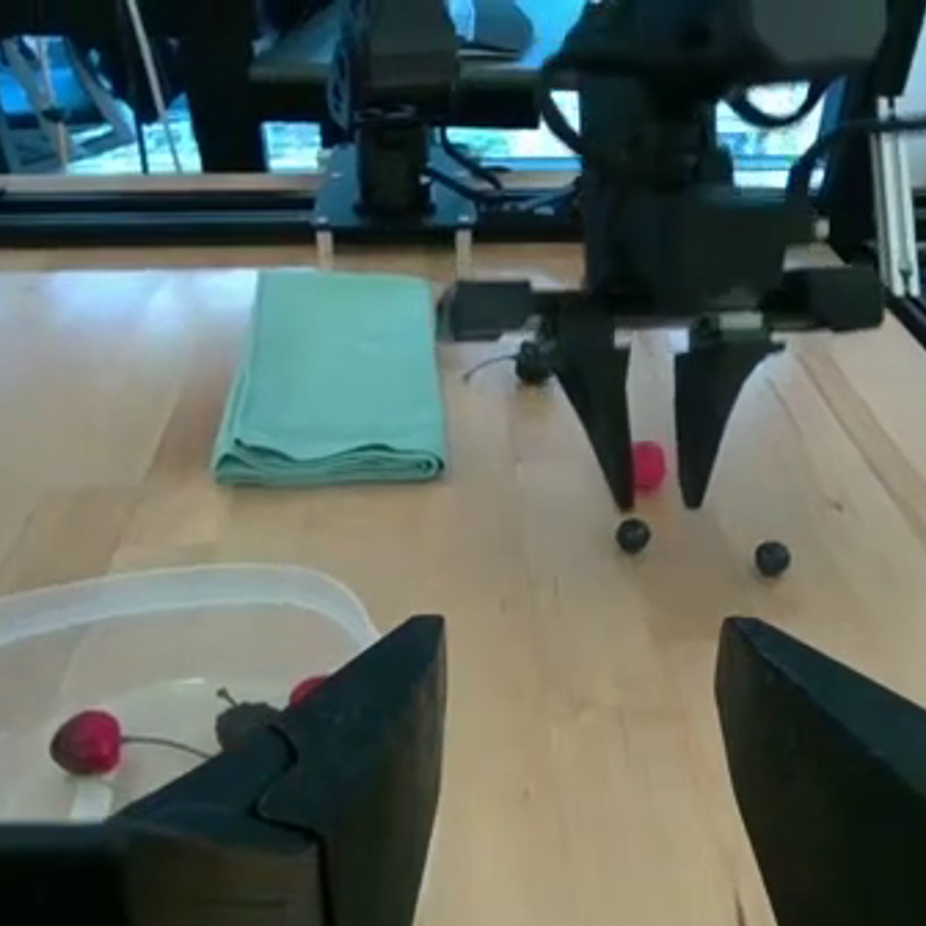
Question: How close are the fingertips to the red berry at pixel <92, 739>, distance-wise?
Answer: Distance is 25.2 cm.

Question: So how far away from us is the teal cloth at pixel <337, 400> in this picture?
Answer: It's roughly 48.1 cm from the lens.

Question: Estimate the left/right move needed to align the gripper with the teal cloth.
Answer: That's 10.3 cm to the left.

